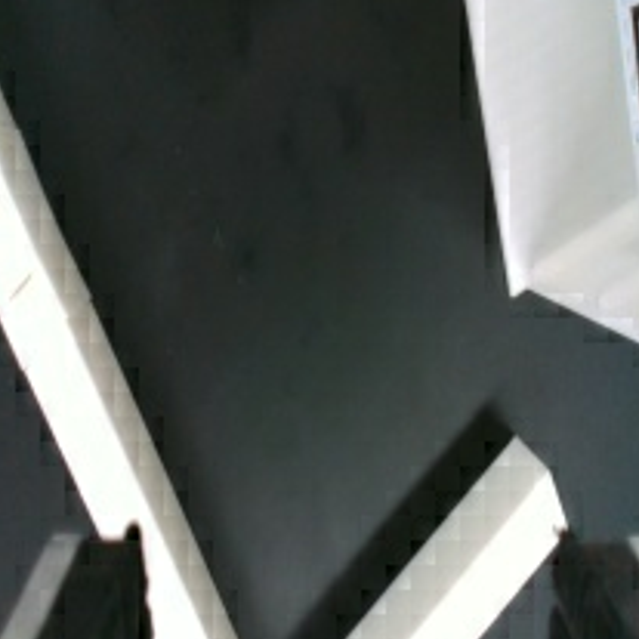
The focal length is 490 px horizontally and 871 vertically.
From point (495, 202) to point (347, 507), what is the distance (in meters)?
0.113

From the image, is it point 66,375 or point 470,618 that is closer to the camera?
point 66,375

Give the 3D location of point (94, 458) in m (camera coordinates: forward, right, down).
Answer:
(0.200, -0.092, 0.032)

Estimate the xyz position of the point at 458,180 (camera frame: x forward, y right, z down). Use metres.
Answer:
(0.240, 0.068, -0.038)

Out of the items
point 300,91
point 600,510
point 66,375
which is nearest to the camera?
point 66,375

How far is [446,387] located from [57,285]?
18.1 centimetres

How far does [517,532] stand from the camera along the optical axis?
22.9 centimetres

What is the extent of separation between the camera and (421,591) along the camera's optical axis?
0.785 ft

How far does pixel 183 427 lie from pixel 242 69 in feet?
0.323

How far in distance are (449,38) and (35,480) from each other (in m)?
0.225

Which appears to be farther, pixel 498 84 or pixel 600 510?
pixel 600 510

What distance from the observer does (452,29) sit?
0.232 m

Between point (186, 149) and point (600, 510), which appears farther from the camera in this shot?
point (600, 510)

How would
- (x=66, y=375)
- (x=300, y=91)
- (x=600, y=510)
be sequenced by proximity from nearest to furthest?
1. (x=66, y=375)
2. (x=300, y=91)
3. (x=600, y=510)

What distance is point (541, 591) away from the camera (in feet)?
0.883

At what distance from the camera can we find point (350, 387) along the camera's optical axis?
0.796 feet

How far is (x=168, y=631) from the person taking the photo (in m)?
0.208

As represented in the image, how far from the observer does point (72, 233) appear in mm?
218

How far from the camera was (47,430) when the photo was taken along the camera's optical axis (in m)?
0.223

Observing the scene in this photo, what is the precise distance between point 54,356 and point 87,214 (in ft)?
0.138

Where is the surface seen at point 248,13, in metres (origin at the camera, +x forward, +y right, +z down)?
(0.218, -0.032, -0.077)

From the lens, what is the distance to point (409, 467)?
0.251 metres

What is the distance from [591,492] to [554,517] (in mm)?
52
